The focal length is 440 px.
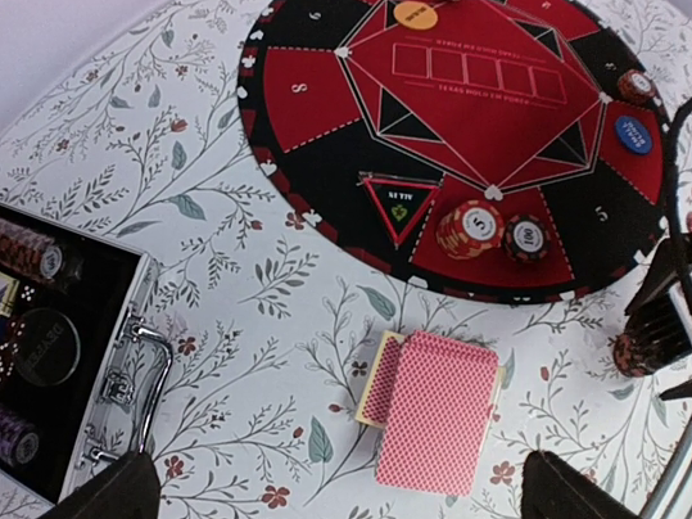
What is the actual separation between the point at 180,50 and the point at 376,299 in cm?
32.9

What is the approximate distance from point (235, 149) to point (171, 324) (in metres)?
0.157

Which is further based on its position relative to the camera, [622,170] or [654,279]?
[622,170]

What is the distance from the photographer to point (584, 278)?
330mm

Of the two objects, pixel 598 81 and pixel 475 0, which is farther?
pixel 475 0

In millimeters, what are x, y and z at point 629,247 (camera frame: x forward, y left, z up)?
(342, -258, 11)

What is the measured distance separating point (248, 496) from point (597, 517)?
0.264 metres

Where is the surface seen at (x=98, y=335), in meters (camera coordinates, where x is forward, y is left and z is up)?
(0.272, 0.175, -0.054)

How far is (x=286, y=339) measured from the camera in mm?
309

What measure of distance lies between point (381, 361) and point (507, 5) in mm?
444

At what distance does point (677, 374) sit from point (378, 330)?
0.907 feet

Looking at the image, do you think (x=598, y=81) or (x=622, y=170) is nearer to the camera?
(x=622, y=170)

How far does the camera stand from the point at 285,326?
31.2 cm

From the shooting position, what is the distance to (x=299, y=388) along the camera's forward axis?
297 millimetres

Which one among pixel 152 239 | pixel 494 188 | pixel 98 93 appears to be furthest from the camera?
pixel 98 93

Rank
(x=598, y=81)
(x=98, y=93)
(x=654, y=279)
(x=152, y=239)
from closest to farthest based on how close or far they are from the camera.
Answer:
(x=654, y=279) → (x=152, y=239) → (x=98, y=93) → (x=598, y=81)

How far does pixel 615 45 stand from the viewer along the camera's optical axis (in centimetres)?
43.9

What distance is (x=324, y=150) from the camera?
0.361 metres

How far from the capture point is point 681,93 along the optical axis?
42.3 cm

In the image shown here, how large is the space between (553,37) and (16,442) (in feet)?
2.139

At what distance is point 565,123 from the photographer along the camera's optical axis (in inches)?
15.15

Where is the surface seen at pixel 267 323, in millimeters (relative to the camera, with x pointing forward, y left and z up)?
(312, 57, -46)

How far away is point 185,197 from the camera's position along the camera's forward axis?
345 millimetres
